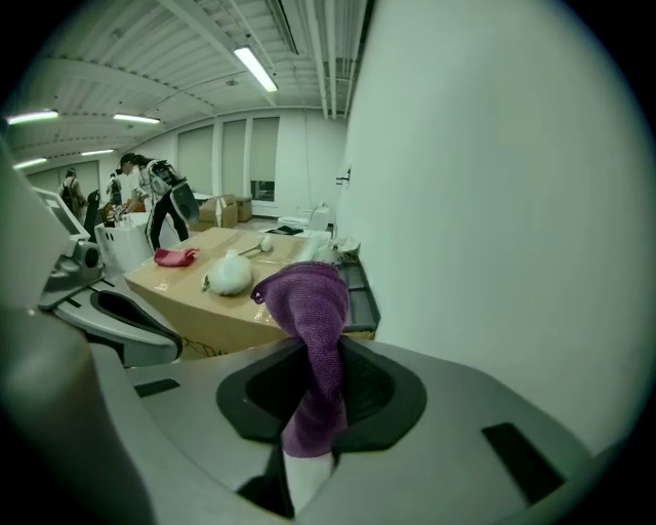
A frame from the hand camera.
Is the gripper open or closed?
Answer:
It looks closed on the piece of fabric, though the fabric hides part of the fingertips.
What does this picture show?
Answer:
A wide-angle view from a gripper shows a purple knitted cloth held up close, with a cardboard box carrying a white bundle and a red item behind it, and people standing in a large pale room.
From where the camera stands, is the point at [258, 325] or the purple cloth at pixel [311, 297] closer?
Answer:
The purple cloth at pixel [311, 297] is closer.
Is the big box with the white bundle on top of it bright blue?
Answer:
No, that box is brown cardboard.
